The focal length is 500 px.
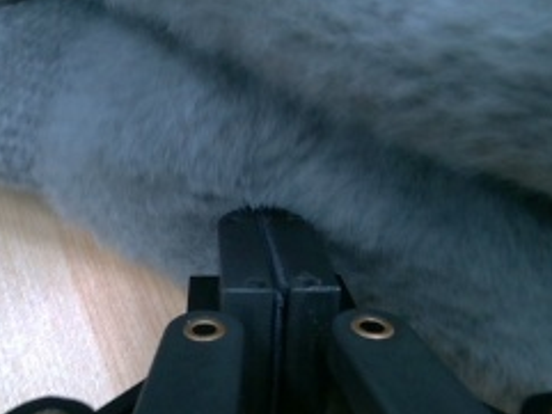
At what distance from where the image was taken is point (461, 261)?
3.54 inches

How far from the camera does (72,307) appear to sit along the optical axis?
113 millimetres

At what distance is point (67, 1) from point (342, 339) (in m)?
0.096

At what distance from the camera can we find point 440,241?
0.302ft

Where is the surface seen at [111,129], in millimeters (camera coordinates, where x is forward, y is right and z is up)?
(101, -34, 16)

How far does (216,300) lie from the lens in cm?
8.1

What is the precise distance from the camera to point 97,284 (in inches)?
4.58

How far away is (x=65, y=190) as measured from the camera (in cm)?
9.2

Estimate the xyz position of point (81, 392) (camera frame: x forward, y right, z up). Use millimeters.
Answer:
(104, -43, -41)

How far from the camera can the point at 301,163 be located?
86 mm

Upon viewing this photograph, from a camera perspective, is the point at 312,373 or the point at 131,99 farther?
the point at 131,99

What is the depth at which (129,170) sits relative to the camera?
10.2cm

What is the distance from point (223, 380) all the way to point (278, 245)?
28 millimetres

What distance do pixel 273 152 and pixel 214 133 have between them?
0.012 meters

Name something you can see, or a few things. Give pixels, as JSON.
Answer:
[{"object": "fur", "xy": [422, 110]}]

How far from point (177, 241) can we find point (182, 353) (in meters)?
0.035

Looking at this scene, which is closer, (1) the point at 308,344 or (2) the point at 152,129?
(1) the point at 308,344

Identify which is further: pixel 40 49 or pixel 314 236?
pixel 40 49
